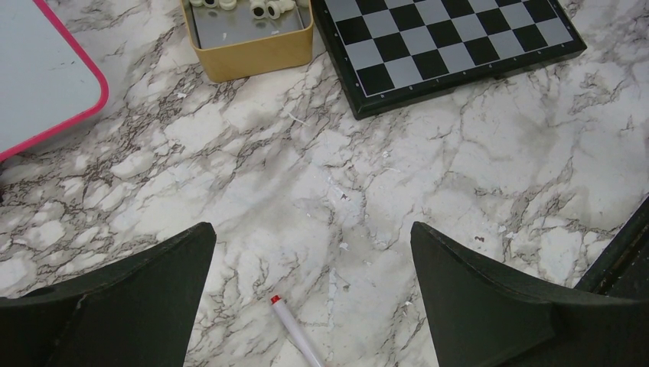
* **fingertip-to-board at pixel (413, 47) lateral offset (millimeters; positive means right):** +101
